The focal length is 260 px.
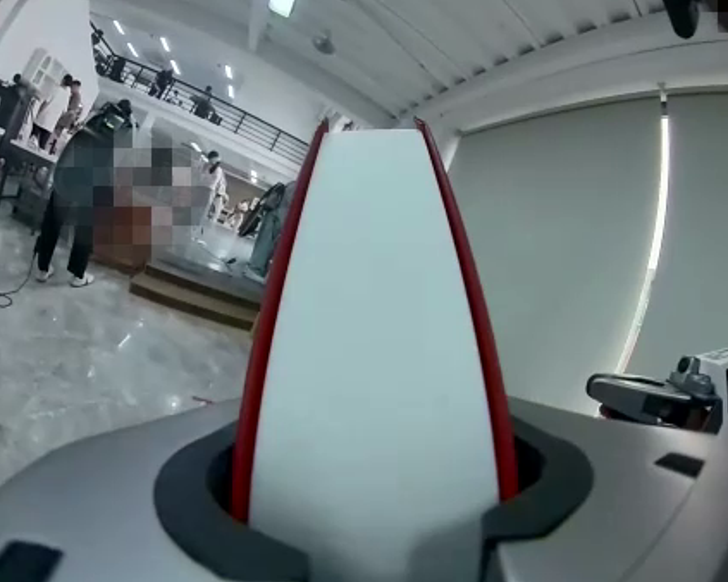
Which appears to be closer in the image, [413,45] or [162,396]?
[162,396]

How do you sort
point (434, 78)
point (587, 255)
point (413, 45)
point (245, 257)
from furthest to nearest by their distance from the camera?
point (245, 257) > point (434, 78) > point (413, 45) > point (587, 255)

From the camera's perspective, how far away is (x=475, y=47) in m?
1.375

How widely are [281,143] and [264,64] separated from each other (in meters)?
4.040

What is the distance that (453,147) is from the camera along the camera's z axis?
2171 mm

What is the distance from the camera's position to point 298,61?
7.279 ft

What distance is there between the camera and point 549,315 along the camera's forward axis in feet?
3.865

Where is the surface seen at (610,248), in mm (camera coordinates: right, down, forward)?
(1194, -174, 959)

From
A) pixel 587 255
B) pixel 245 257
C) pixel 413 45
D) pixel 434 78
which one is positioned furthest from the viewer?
pixel 245 257

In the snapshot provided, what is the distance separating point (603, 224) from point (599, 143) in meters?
0.533

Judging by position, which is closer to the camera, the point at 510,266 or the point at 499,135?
the point at 510,266

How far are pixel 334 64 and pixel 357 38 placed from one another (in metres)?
0.583

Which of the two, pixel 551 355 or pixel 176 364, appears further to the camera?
pixel 176 364

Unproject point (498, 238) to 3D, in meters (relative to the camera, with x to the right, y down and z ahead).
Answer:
(0.885, -0.334, 1.567)

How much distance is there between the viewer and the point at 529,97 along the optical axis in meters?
1.361

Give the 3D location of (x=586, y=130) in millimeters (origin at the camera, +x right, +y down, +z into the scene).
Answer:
(1368, -957, 1103)

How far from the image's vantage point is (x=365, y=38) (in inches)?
66.07

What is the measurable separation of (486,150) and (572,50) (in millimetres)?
989

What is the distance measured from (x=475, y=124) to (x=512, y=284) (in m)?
1.517

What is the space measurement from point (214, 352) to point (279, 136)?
5.988m

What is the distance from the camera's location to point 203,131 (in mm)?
4983

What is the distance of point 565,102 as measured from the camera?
3.850 ft

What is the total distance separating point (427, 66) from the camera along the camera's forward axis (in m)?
1.785
